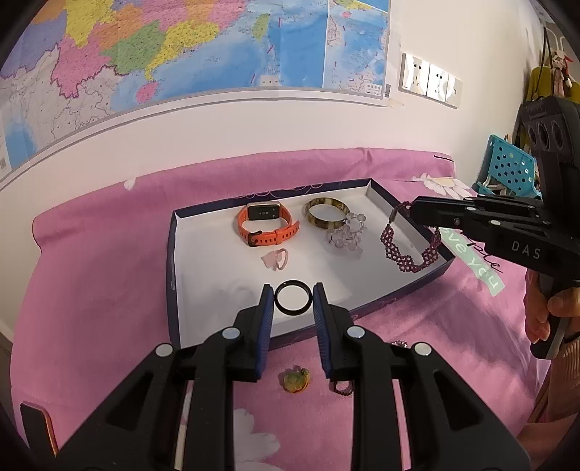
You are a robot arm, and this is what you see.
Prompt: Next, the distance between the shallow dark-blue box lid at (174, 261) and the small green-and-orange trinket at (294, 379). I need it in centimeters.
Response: 16.0 centimeters

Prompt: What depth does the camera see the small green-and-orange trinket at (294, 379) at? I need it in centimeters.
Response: 14.1 centimeters

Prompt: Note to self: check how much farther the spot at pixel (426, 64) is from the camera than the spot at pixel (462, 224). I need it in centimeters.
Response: 19.4 centimeters

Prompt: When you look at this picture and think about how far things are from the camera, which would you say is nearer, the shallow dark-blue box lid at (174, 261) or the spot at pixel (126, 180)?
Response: the shallow dark-blue box lid at (174, 261)

